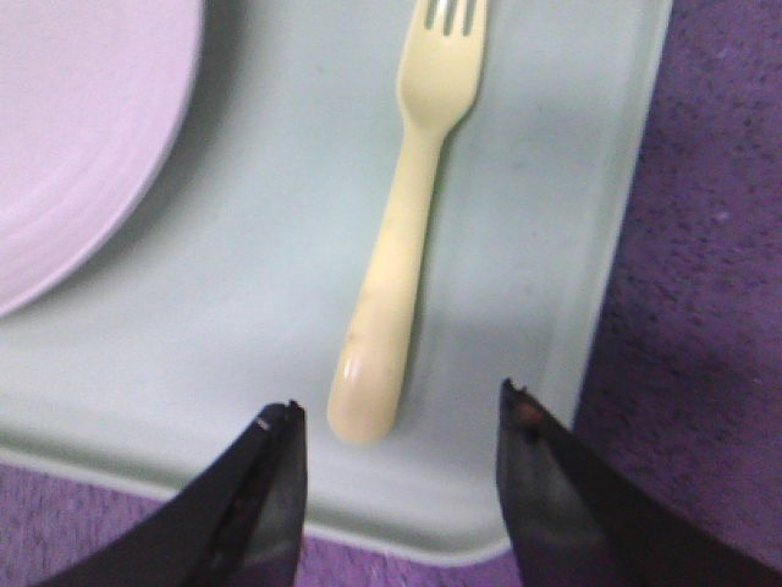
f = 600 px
- How do I reposition the tool tip sideways and up or down so it's aimed at the pale yellow fork at (438,76)? Tell me briefly.
- 1 cm right and 6 cm up.
- Tell me how much farther the gripper must advance to line up with the tray at (208,314). Tell me briefly.
- 9 cm more.
- Please report the distance between the lens and the pale yellow fork at (438,76). Answer in a sentence.
- It's roughly 20 cm from the lens.
- am i left of the tray at (208,314)
- no
